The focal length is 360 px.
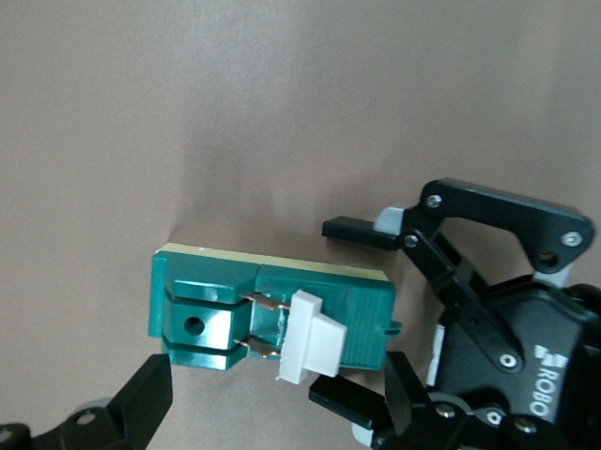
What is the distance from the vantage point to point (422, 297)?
0.204m

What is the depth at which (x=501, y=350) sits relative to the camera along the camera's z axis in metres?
0.134

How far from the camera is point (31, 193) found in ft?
0.627

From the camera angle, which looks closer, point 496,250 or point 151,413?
point 151,413

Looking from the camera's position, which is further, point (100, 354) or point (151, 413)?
point (100, 354)

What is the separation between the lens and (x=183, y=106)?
7.20 inches

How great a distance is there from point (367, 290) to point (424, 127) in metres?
0.088

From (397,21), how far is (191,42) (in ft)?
0.333

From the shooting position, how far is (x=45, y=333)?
0.678 ft

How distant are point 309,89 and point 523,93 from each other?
109 millimetres

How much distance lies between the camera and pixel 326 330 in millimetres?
149

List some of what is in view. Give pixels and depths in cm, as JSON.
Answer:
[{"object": "cream-white handle", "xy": [311, 343], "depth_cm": 15.1}]

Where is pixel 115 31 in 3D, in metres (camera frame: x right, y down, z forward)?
(-0.092, -0.095, 0.176)

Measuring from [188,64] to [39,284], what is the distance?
0.146 metres

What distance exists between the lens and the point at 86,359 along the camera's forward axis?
21.0 centimetres

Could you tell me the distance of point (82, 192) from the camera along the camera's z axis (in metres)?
0.191

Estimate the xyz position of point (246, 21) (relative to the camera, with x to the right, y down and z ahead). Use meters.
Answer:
(-0.027, -0.100, 0.175)

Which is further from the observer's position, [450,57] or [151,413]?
[450,57]
